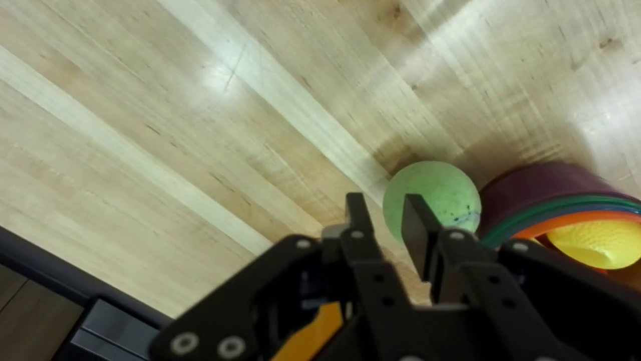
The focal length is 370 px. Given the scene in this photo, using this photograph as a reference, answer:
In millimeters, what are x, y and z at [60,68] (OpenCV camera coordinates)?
(-174, -75, 245)

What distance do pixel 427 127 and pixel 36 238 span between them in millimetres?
381

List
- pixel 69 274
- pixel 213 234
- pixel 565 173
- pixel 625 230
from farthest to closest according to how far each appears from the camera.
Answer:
pixel 69 274 > pixel 213 234 > pixel 565 173 > pixel 625 230

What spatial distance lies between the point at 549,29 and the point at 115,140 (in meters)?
0.299

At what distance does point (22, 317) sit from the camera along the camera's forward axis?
2127mm

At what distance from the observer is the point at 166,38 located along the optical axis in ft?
0.746

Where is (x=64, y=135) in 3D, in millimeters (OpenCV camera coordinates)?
(-195, -35, 280)

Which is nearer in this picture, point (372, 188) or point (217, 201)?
point (372, 188)

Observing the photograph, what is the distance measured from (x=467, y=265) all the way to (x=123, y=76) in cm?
24.3

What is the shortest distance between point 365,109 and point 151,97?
0.483ft

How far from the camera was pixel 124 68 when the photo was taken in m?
0.242

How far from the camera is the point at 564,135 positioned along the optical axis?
24.6 centimetres

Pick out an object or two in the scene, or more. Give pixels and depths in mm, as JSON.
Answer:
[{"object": "stacked bowls", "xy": [536, 187], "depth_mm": 229}, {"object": "green ball", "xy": [448, 190], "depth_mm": 232}, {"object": "wooden table", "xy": [149, 120], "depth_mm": 266}]

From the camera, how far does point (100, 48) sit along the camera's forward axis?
23.5 cm

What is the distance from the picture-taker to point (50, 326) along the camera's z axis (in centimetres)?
220.1

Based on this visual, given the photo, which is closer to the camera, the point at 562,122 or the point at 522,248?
the point at 522,248

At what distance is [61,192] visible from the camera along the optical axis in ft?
1.047

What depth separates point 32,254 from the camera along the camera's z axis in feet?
7.088
